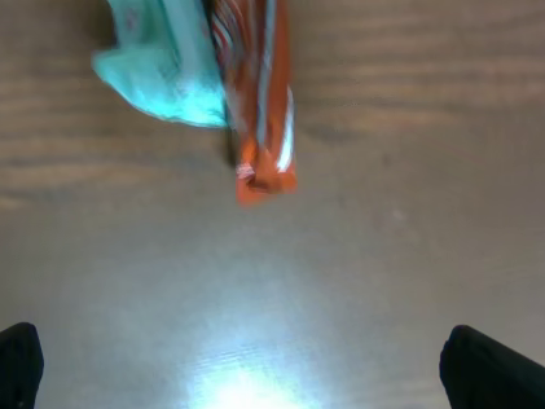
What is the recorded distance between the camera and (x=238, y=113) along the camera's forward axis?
0.22 metres

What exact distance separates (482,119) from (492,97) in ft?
0.05

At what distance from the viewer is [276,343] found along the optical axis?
0.26 metres

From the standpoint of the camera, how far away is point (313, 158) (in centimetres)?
25.8

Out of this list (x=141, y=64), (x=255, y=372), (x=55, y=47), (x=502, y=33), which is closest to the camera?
(x=141, y=64)

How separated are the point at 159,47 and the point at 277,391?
209 millimetres

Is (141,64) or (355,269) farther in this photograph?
(355,269)

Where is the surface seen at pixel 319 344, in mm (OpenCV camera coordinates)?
(28, 87, 265)

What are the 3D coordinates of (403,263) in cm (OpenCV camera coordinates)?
(8.2, 3.7, 27.4)

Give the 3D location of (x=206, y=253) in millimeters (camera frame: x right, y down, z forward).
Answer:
(-39, 29, 248)

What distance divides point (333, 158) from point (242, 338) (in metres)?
0.12

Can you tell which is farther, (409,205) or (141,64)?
(409,205)

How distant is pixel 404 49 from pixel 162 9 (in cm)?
15.2

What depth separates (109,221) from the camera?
0.23 meters

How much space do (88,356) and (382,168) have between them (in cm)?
20.9

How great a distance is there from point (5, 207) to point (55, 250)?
0.118 ft

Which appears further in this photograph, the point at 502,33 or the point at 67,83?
the point at 502,33

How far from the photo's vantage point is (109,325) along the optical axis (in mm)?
238

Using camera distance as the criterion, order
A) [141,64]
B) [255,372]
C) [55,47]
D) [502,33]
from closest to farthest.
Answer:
[141,64], [55,47], [255,372], [502,33]

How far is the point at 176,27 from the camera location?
0.634ft

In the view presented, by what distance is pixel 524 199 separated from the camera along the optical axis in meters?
0.29

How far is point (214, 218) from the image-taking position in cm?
24.8

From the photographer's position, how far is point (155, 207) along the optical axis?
24.0 cm
